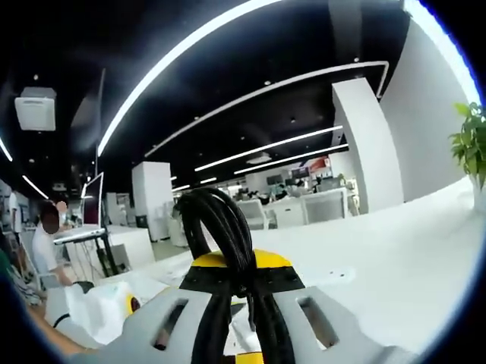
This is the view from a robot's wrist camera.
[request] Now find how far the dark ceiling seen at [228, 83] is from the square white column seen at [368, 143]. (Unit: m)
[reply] 2.40 metres
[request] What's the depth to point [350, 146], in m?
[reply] 2.27 metres
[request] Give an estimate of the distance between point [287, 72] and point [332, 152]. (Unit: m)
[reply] 3.02 metres
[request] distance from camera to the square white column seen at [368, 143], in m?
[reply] 1.81 metres
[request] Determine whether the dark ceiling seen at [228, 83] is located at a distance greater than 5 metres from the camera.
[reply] No
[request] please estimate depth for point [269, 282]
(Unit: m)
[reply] 0.07 metres
